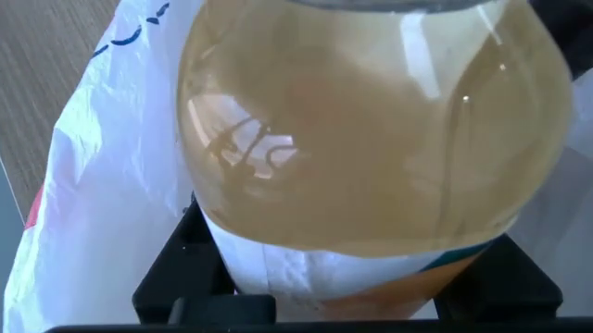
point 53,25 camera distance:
22.9 centimeters
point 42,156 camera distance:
18.2 centimeters
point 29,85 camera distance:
20.3 centimeters
